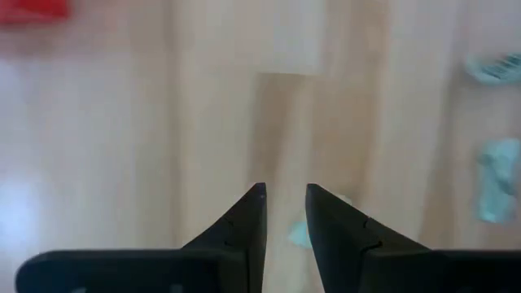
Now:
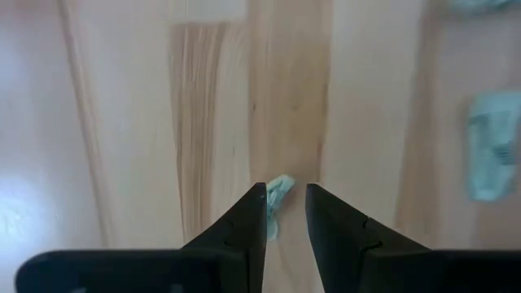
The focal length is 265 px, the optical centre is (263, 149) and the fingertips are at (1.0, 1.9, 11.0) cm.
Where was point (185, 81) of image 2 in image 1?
[263, 119]
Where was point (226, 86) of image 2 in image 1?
[296, 124]
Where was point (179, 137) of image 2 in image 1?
[253, 160]
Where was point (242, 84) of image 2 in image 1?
[308, 123]
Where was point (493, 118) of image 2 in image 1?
[498, 159]
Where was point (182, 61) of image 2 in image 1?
[264, 101]
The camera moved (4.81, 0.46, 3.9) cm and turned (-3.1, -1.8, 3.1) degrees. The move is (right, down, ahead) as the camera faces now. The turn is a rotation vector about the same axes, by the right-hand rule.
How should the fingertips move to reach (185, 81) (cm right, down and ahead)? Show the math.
Same point in image 1: (263, 119)
Lens distortion: small
Without the rotation = (263, 119) rotated by (3.1, 1.8, -3.1) degrees = (269, 104)
Parallax in x = 269 − 185 = 84 px
Pixels from centre = 269 − 263 = 6 px
Depth = (focal length × move right − pixels from centre × move ahead) / parallax = (265 × 4.81 − 6 × 3.9) / 84 = (1274.65 − 23.4) / 84 = 1251.25 / 84 = 14.9 cm
Right of the camera = (x − centre x) × depth / focal length = (185 − 263) × 14.9 / 265 = -4.4 cm
Down from the camera = (y − centre y) × depth / focal length = (81 − 149) × 14.9 / 265 = -3.8 cm
Offset = (right, down, depth) − fingertips = (-4.4, -3.8, 14.9) − (1.0, 1.9, 11.0) = (-5.4, -5.7, 3.9) cm
Between the fingers? no
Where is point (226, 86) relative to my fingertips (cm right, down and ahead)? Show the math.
Same point in image 1: (296, 124)
Lens distortion: small
Without the rotation = (296, 124) rotated by (3.1, 1.8, -3.1) degrees = (303, 107)
Parallax in x = 303 − 226 = 77 px
Pixels from centre = 303 − 263 = 40 px
Depth = (focal length × move right − pixels from centre × move ahead) / parallax = (265 × 4.81 − 40 × 3.9) / 77 = (1274.65 − 156) / 77 = 1118.65 / 77 = 14.5 cm
Right of the camera = (x − centre x) × depth / focal length = (226 − 263) × 14.5 / 265 = -2.0 cm
Down from the camera = (y − centre y) × depth / focal length = (86 − 149) × 14.5 / 265 = -3.4 cm
Offset = (right, down, depth) − fingertips = (-2.0, -3.4, 14.5) − (1.0, 1.9, 11.0) = (-3.0, -5.3, 3.5) cm
Between the fingers? no
